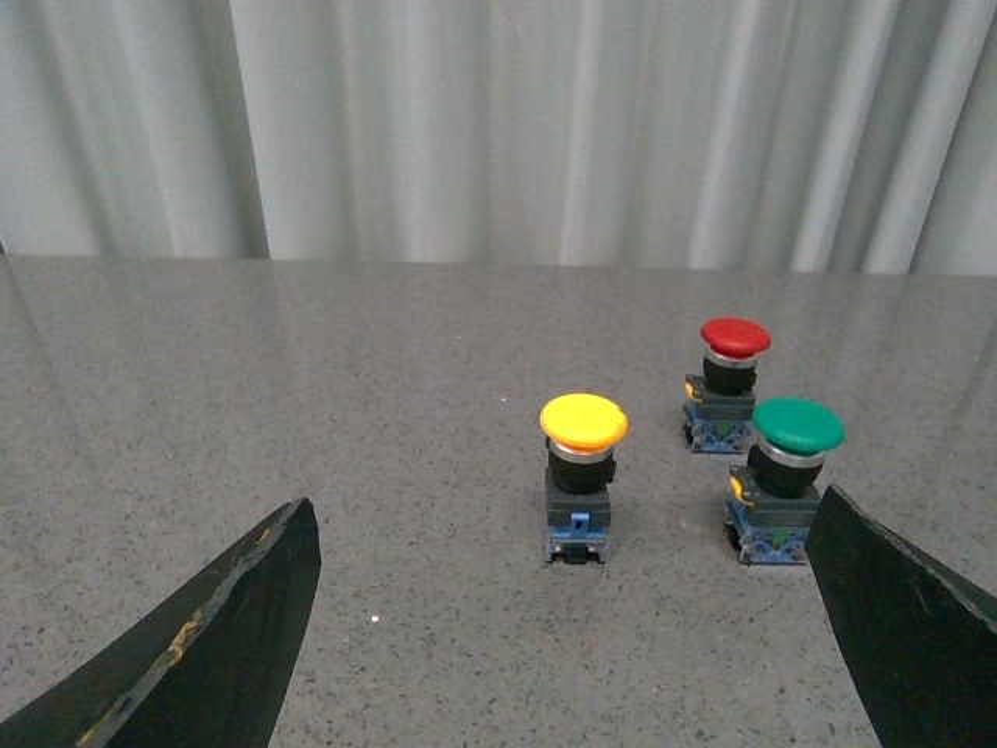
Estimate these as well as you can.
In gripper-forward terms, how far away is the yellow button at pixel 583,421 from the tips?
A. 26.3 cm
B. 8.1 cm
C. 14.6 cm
C.
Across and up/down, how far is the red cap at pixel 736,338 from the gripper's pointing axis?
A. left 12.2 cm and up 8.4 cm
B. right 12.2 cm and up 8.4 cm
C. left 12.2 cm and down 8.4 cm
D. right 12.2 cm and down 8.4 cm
D.
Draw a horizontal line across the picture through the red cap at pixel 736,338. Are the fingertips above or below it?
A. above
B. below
B.
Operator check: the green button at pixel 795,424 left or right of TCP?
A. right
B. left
A.
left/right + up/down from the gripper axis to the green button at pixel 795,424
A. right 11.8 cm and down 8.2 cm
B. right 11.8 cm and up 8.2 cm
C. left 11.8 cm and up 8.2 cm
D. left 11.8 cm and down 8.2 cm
A.
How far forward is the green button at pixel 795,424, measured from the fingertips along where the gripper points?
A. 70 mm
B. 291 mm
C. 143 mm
C.
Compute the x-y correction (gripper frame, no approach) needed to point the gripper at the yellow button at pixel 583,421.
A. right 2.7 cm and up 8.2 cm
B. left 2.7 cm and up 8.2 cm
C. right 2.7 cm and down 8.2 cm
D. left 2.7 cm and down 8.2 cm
C.
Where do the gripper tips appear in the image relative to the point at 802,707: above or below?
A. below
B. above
B.
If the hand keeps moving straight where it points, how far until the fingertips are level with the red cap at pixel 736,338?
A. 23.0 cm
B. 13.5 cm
A.
